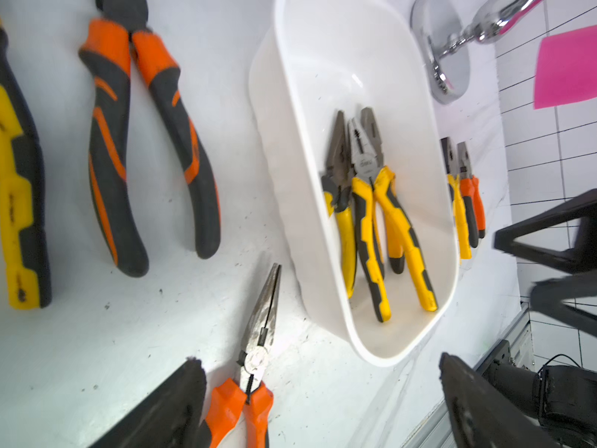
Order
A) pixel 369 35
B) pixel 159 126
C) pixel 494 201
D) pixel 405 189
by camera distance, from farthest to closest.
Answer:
pixel 494 201, pixel 405 189, pixel 369 35, pixel 159 126

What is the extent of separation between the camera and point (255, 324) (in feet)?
0.55

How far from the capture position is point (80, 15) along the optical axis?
0.14 metres

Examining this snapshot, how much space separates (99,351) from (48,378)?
0.02 meters

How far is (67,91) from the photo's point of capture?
0.13 meters

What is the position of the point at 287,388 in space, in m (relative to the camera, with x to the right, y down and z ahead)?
(-0.008, 0.119, 0.195)

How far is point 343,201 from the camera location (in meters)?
0.22

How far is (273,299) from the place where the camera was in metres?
0.18

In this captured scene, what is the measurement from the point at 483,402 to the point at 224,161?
0.17 meters

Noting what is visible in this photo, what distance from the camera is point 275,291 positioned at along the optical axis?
180 mm

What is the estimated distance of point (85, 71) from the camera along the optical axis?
0.447 ft

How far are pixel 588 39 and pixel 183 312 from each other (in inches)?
19.05

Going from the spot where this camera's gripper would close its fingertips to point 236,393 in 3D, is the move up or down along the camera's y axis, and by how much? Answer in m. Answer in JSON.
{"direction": "down", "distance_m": 0.047}

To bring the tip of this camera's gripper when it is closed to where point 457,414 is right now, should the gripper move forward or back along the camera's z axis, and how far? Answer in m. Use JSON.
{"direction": "back", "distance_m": 0.017}

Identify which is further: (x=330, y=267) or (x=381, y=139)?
(x=381, y=139)

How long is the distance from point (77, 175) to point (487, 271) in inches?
23.15

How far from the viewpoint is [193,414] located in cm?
9.1

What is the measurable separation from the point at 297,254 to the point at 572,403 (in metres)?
0.43

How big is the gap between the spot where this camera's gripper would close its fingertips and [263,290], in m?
0.09

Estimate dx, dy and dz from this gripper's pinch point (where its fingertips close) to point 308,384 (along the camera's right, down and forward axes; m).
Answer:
(0.002, 0.074, 0.112)

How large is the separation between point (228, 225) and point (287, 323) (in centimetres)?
8.5

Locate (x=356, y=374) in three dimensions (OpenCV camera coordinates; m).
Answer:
(0.057, 0.137, 0.240)

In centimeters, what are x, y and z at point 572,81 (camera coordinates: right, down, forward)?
(32.4, -15.8, 27.3)

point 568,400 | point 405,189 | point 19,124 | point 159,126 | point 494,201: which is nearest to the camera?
point 19,124

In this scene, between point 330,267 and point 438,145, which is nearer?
point 330,267

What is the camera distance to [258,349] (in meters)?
0.17

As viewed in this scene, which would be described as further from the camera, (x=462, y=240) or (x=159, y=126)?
(x=462, y=240)
